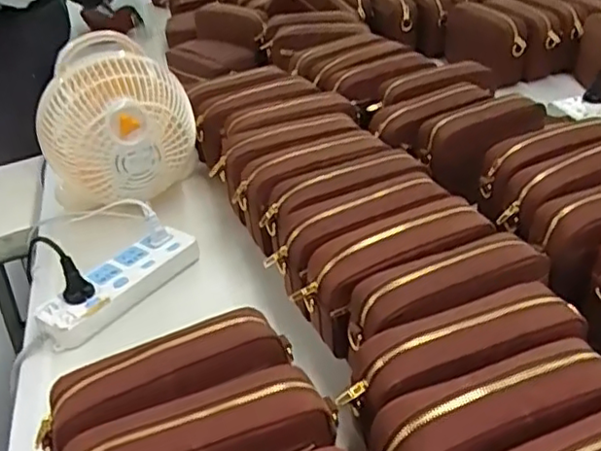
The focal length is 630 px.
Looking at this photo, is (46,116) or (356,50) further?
(356,50)

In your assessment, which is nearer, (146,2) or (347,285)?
(347,285)

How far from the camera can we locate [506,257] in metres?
0.578

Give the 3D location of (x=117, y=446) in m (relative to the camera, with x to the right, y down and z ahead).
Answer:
(-0.125, 0.151, 0.426)

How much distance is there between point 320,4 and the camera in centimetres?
126.5

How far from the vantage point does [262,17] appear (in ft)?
4.249

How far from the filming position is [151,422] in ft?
1.443

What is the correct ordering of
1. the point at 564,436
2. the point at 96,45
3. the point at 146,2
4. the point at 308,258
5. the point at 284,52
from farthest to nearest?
the point at 146,2 > the point at 284,52 > the point at 96,45 > the point at 308,258 > the point at 564,436

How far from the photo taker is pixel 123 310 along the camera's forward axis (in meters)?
0.734

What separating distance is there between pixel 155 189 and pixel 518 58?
69.5 cm

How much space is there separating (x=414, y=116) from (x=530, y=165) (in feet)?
0.628

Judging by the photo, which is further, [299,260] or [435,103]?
[435,103]

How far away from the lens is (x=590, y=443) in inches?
15.79

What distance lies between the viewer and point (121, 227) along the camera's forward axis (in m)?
0.890

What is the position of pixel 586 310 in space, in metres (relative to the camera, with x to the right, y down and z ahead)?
(0.276, 0.082, 0.602)

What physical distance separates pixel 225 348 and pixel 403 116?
17.96 inches

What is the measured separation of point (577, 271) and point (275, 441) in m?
0.358

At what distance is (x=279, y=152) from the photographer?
0.766m

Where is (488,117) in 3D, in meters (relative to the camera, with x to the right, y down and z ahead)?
(0.244, -0.141, 0.812)

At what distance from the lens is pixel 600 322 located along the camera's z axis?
593 millimetres

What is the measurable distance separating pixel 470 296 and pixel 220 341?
215 millimetres

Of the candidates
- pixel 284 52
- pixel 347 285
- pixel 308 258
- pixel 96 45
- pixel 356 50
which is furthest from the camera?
pixel 284 52

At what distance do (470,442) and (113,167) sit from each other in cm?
59.8
